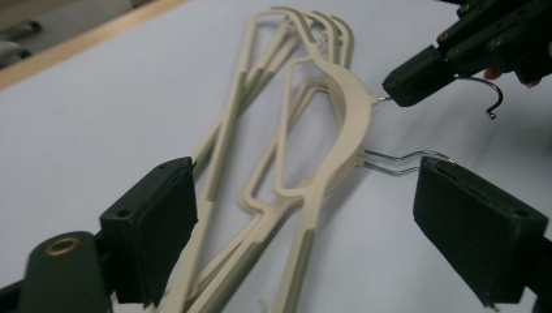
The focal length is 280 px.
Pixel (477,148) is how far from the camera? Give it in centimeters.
About 23.2 centimeters
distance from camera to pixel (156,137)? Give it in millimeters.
About 259 millimeters
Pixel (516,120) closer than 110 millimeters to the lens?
No
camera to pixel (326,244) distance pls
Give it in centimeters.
About 19.0 centimeters
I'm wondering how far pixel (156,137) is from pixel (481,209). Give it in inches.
About 9.9 inches
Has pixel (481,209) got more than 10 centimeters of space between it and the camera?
No
